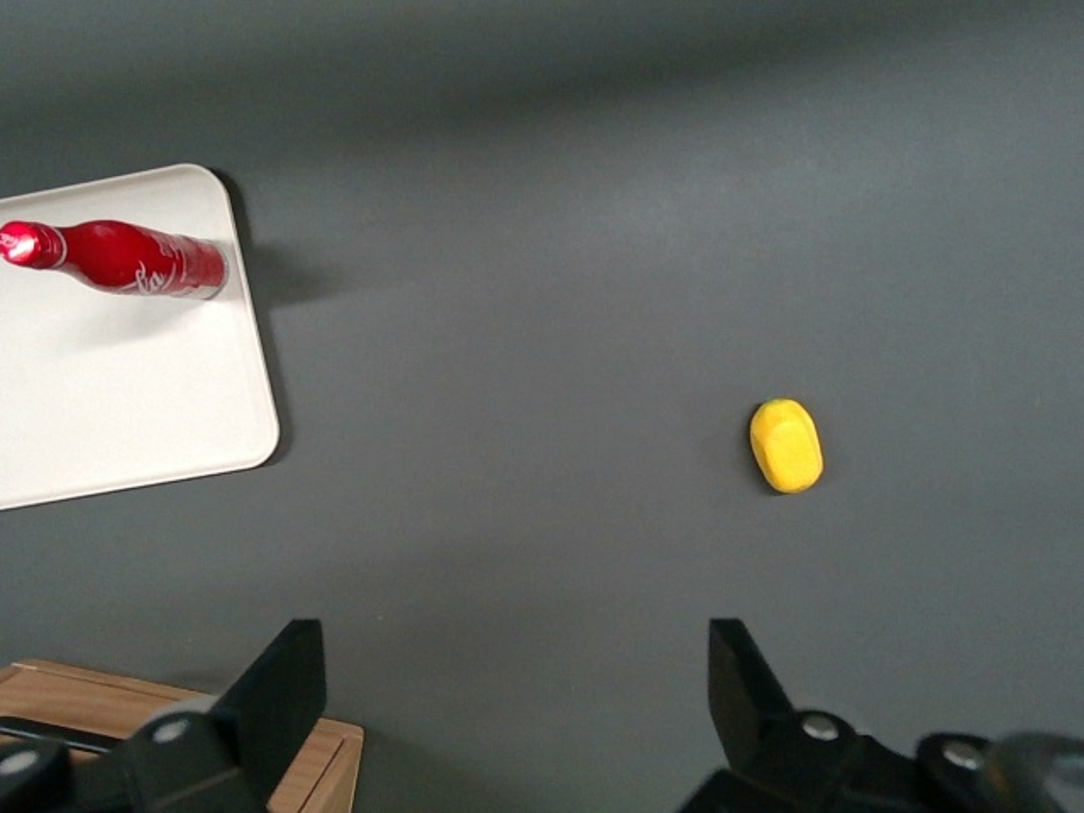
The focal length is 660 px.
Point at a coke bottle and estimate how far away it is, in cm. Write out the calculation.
Location: (122, 259)
Endpoints: (112, 292), (117, 221)
Size in pixels = sqrt((117 - 112)^2 + (292 - 221)^2) = 71 px
Physical size: about 4.9 cm
Distance = focal length * physical size / size in pixels = 660 * 4.9 / 71 = 45.5 cm
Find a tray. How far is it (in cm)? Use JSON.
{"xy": [121, 390], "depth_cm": 58.5}
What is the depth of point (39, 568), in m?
0.61
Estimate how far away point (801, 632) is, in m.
0.59
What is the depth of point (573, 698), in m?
0.61
